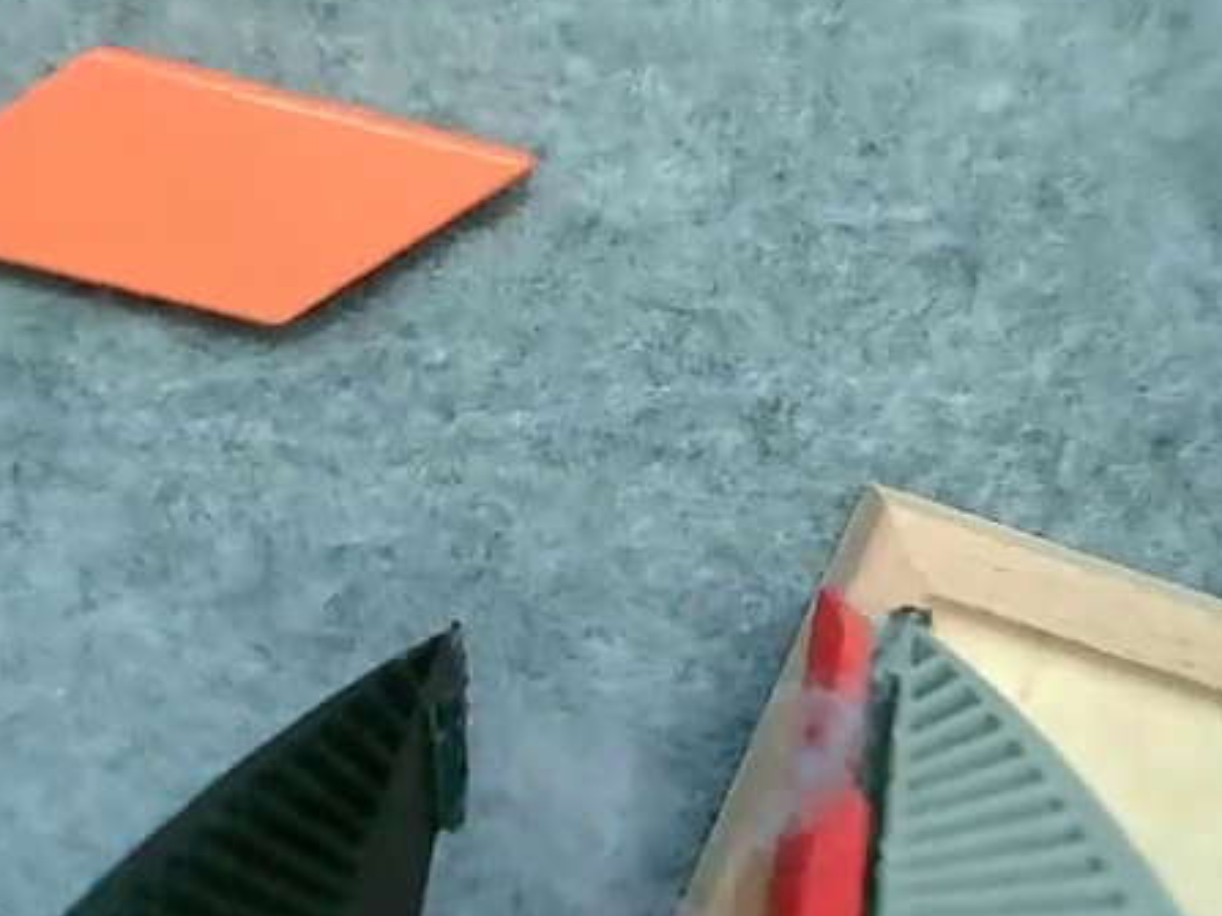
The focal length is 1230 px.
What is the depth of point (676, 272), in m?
0.149
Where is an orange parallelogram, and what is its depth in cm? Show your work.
Position in the image: (170, 181)
Edge pixels: (170, 299), (224, 75)
Span in pixels = sqrt((224 - 170)^2 + (299 - 75)^2) = 230 px
Actual span: about 2.5 cm
Depth = focal length * actual span / span in pixels = 1230 * 2.5 / 230 = 13.4 cm
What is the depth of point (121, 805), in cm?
17.0
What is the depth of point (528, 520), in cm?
15.8
